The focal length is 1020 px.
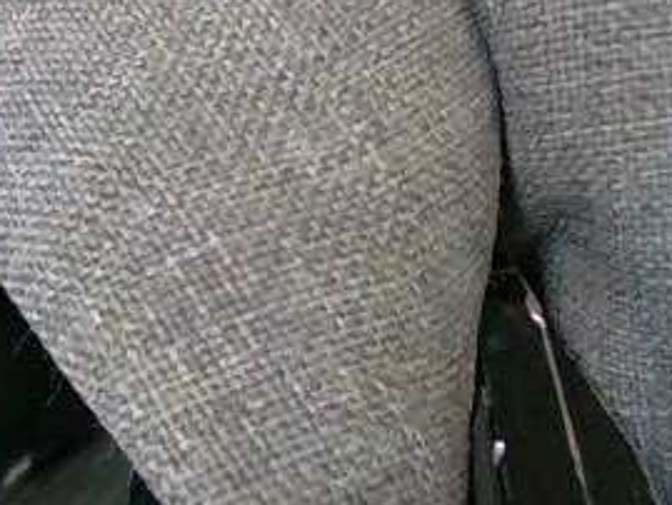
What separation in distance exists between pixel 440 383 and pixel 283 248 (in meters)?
0.014

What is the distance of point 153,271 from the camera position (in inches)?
2.63

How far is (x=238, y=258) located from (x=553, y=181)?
0.030 meters

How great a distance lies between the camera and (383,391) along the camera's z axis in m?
0.068

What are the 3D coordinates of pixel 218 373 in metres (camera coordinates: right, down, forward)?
(-0.007, 0.008, 0.065)

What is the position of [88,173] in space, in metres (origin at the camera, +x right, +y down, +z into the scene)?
(-0.017, -0.005, 0.069)

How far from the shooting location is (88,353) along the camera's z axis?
0.066 metres

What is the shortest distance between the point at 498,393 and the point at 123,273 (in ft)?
0.092

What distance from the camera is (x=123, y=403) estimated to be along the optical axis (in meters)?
0.065

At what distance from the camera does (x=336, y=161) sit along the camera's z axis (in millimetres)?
71

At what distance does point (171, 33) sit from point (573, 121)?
0.033 meters

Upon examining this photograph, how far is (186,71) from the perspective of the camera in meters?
0.072

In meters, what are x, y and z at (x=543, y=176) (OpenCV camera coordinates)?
(0.017, -0.006, 0.084)

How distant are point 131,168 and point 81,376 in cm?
1.4

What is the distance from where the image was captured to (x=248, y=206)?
0.224 feet

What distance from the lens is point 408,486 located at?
67 mm

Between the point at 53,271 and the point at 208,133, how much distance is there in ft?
0.046

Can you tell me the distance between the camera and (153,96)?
0.232 ft
